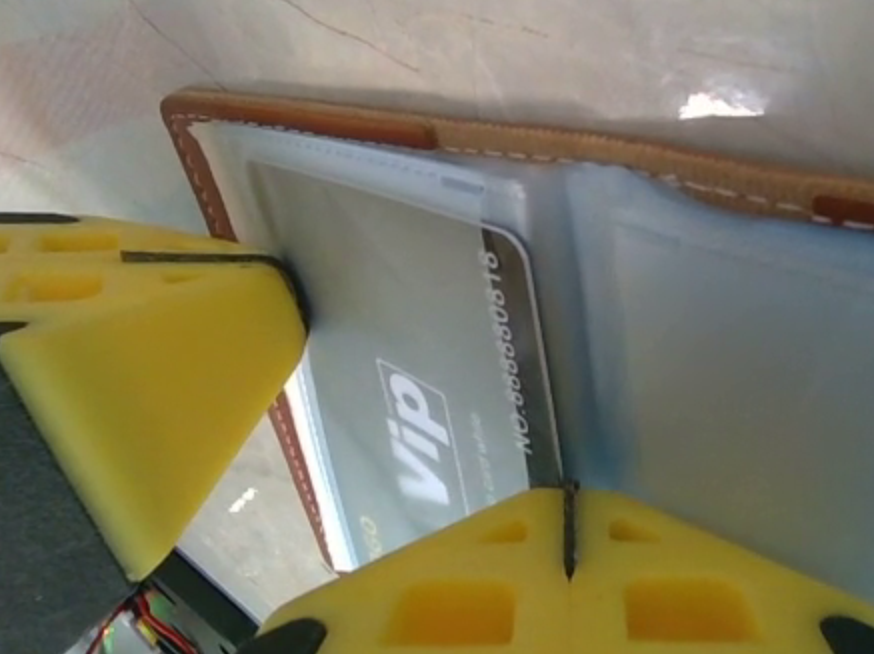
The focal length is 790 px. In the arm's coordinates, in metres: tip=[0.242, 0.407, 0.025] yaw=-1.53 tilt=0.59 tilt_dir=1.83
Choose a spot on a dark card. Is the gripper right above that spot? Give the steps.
Dark card: pixel (427, 375)
Where the gripper would land: (598, 493)
Error right in the image ~ -0.026 m
Error up in the image ~ 0.007 m
Image right, in the arm's axes = (cos(yaw), sin(yaw)) = (cos(-1.53), sin(-1.53)) = (0.041, -0.999)
Image up, in the arm's axes = (-sin(yaw), cos(yaw)) = (0.999, 0.041)
Move = error right * image right + error up * image up = -0.026 * (0.041, -0.999) + 0.007 * (0.999, 0.041) = (0.006, 0.026) m
New position = tip + move = (0.242, 0.407) + (0.006, 0.026) = (0.248, 0.433) m
Length of the move = sqrt(0.006**2 + 0.026**2) = 0.027 m
Lined up (within 0.02 m)? 0.027 >= 0.02, so no
